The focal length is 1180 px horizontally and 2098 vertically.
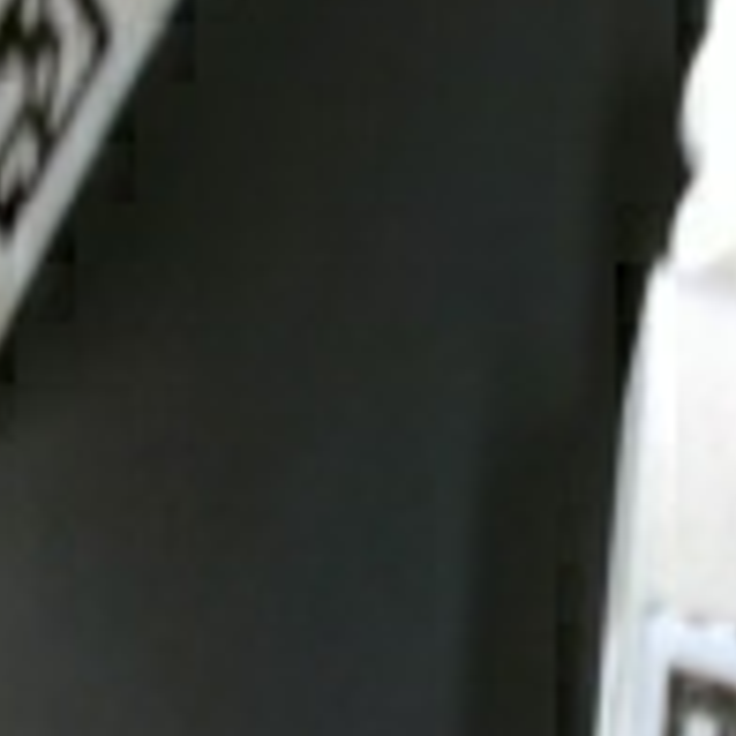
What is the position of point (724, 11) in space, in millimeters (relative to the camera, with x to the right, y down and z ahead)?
(38, -21, 125)

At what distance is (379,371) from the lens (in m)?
0.147

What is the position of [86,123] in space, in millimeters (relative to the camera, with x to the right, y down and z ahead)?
(-35, -17, 151)

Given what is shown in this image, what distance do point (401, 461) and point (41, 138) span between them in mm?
48

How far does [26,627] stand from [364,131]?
5.4cm

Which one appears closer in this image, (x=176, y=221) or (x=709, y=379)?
(x=709, y=379)

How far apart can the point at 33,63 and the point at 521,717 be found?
70 mm

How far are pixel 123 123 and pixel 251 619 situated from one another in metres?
0.040

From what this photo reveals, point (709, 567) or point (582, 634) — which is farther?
point (582, 634)

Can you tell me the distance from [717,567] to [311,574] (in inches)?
2.10

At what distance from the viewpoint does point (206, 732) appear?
0.471 ft

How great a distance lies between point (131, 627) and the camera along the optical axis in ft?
0.481

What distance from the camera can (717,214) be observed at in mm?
121

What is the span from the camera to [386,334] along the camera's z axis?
148 mm

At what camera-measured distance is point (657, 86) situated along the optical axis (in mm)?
148

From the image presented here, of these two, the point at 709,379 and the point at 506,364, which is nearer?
the point at 709,379

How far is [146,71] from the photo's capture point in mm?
156

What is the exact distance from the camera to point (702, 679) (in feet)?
0.356

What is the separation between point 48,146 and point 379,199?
4.0 centimetres

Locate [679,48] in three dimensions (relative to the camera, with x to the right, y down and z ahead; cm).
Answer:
(3.9, -2.3, 14.8)

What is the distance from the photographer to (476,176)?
5.86 inches
